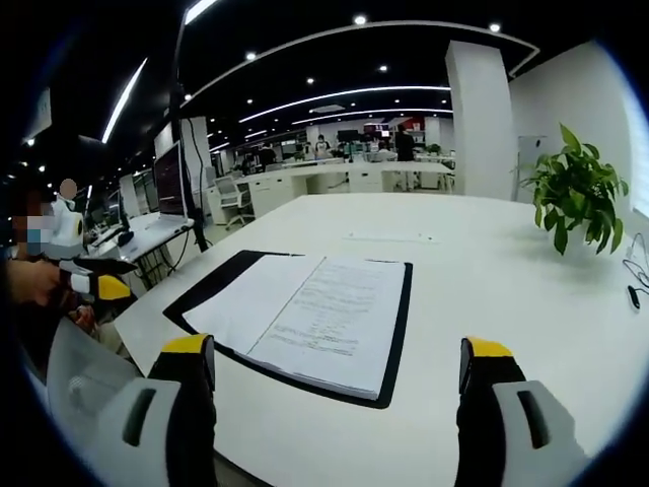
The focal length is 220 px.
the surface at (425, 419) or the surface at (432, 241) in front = the surface at (425, 419)
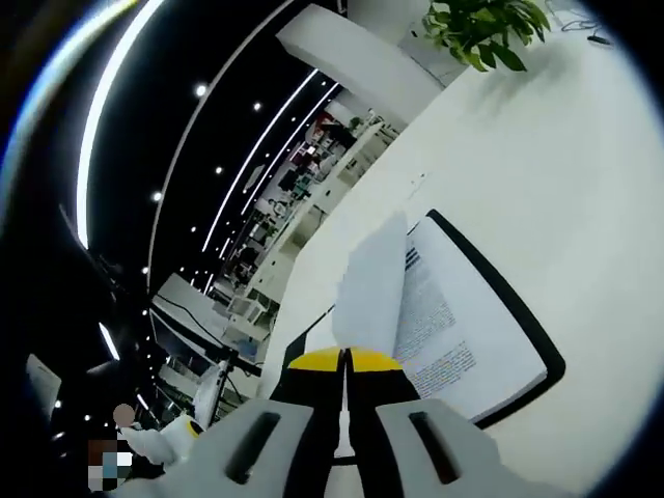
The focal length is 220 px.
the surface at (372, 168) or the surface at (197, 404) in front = the surface at (197, 404)
